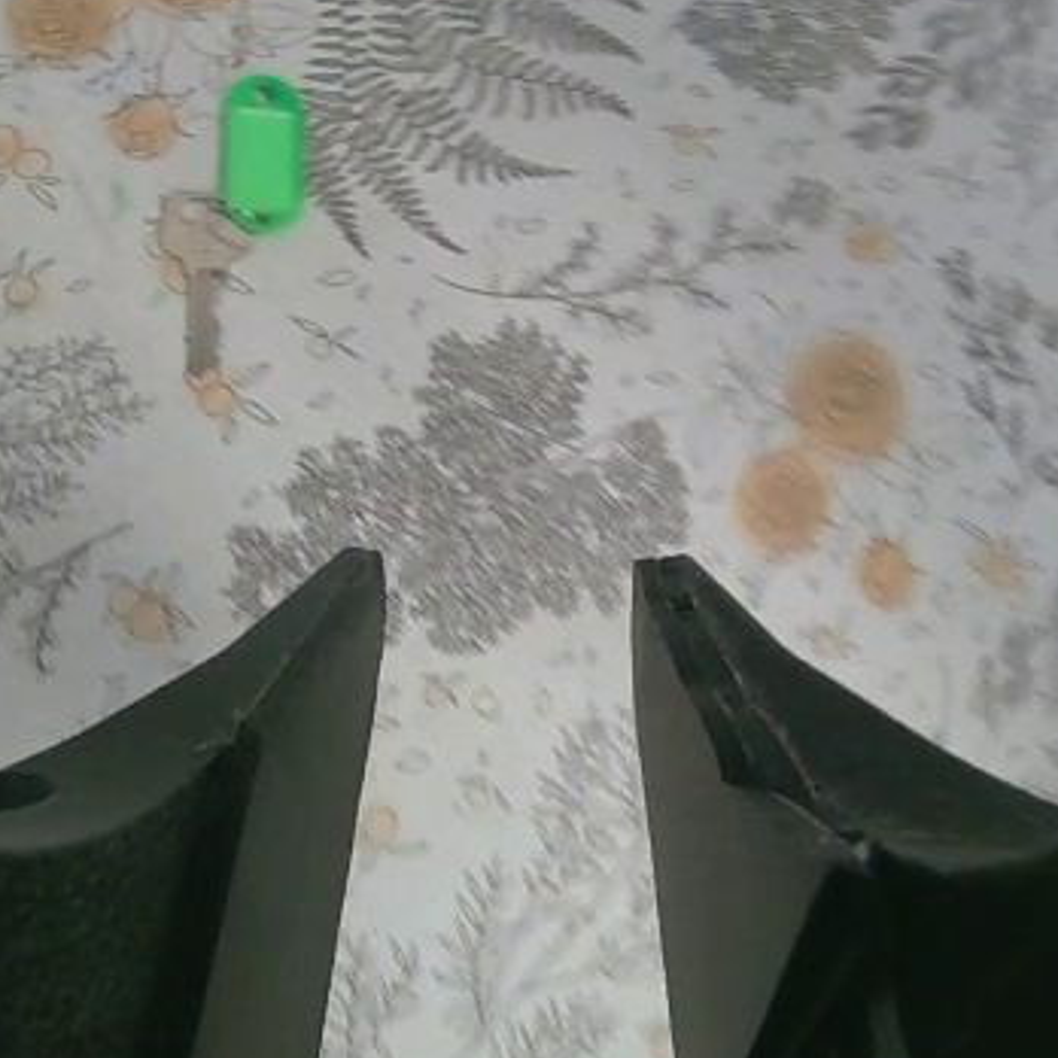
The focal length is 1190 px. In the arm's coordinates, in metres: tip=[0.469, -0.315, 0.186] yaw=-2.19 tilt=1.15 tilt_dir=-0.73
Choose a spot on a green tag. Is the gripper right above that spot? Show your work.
Green tag: pixel (262, 126)
Where the gripper would land: (346, 668)
Error right in the image: about -0.031 m
Error up in the image: about 0.151 m
Image right, in the arm's axes = (cos(yaw), sin(yaw)) = (cos(-2.19), sin(-2.19)) = (-0.580, -0.814)
Image up, in the arm's axes = (-sin(yaw), cos(yaw)) = (0.814, -0.580)
Move = error right * image right + error up * image up = -0.031 * (-0.580, -0.814) + 0.151 * (0.814, -0.580) = (0.141, -0.062) m
Goal = tip + move = (0.469, -0.315) + (0.141, -0.062) = (0.610, -0.377) m
Length of the move = sqrt(0.141^2 + (-0.062)^2) = 0.154 m
Lined up (within 0.02 m)? 0.154 >= 0.02, so no
